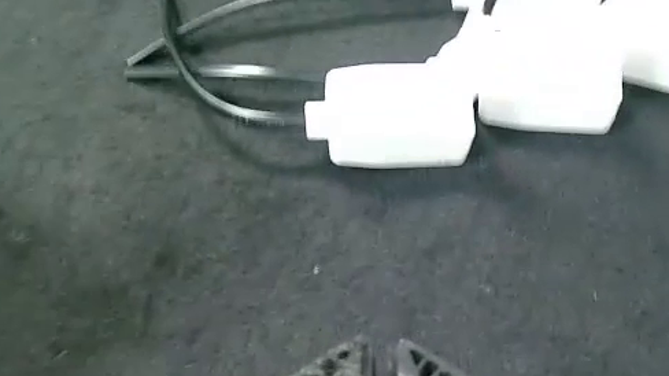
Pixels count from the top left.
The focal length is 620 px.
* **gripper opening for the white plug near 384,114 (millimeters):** 34
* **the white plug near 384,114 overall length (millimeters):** 56
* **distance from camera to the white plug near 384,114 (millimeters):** 204
